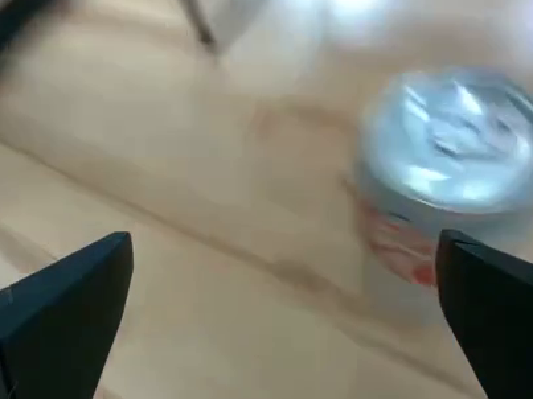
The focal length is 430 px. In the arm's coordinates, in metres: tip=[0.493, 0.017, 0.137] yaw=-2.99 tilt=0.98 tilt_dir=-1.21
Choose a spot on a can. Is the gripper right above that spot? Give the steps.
Can: at (456, 172)
Where the gripper would land: (349, 361)
Offset right in the image ~ 0.048 m
Offset up in the image ~ 0.027 m
Image right, in the arm's axes = (cos(yaw), sin(yaw)) = (cos(-2.99), sin(-2.99)) = (-0.989, -0.151)
Image up, in the arm's axes = (-sin(yaw), cos(yaw)) = (0.151, -0.989)
Move = offset right * image right + offset up * image up = 0.048 * (-0.989, -0.151) + 0.027 * (0.151, -0.989) = (-0.043, -0.034) m
Goal = tip + move = (0.493, 0.017) + (-0.043, -0.034) = (0.450, -0.017) m
Length of the move = sqrt((-0.043)**2 + (-0.034)**2) = 0.055 m
Lined up (within 0.02 m)? 0.055 >= 0.02, so no
